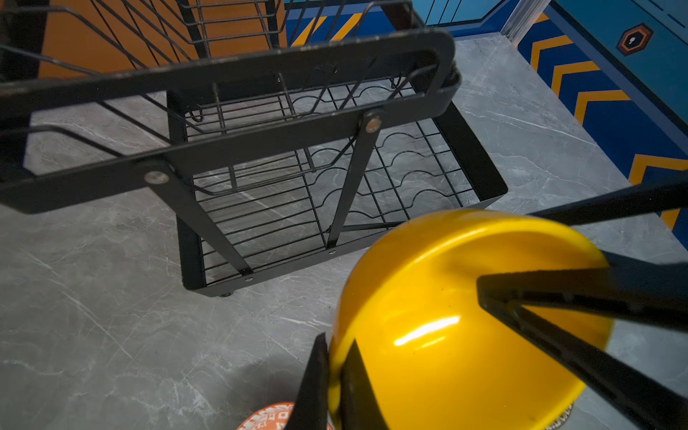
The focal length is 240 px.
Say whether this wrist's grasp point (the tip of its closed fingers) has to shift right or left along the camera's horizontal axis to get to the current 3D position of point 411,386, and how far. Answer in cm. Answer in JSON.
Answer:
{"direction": "right", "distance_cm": 3.9}

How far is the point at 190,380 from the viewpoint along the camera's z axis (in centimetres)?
26.7

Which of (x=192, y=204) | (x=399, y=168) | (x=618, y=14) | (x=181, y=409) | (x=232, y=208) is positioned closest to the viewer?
(x=192, y=204)

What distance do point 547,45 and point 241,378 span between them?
88.4cm

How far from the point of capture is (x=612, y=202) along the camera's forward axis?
106 mm

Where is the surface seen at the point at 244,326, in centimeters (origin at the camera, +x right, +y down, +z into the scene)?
(-11.1, 13.2, 29.3)

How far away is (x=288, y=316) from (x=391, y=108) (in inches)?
10.52

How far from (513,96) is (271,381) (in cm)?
65.6

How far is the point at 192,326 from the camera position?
0.287 meters

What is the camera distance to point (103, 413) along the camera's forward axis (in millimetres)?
249

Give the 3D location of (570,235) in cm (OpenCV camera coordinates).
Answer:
(8.3, 0.8, 8.6)

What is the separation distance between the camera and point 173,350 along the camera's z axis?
0.906 feet

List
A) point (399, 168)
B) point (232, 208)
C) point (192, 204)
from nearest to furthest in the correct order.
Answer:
point (192, 204) < point (232, 208) < point (399, 168)

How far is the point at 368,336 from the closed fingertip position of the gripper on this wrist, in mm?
31

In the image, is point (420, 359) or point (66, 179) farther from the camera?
point (420, 359)

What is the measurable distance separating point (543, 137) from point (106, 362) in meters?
0.752

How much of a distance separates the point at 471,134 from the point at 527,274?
1.045ft

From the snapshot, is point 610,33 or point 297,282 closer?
point 297,282

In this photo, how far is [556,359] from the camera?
9.3 cm

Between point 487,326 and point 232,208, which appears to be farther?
point 232,208

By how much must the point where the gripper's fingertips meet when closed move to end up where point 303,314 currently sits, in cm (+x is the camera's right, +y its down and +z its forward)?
(-4.1, 7.2, 21.1)

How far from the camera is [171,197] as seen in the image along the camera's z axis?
109 millimetres

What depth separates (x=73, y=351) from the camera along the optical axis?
0.266m

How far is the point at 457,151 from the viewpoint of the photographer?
0.393 meters

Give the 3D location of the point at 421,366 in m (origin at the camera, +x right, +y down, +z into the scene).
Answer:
(0.046, 0.077, 0.128)

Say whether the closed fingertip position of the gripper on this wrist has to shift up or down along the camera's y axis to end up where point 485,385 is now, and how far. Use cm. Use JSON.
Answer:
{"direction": "down", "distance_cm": 3.2}

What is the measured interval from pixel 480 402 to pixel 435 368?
0.024 m
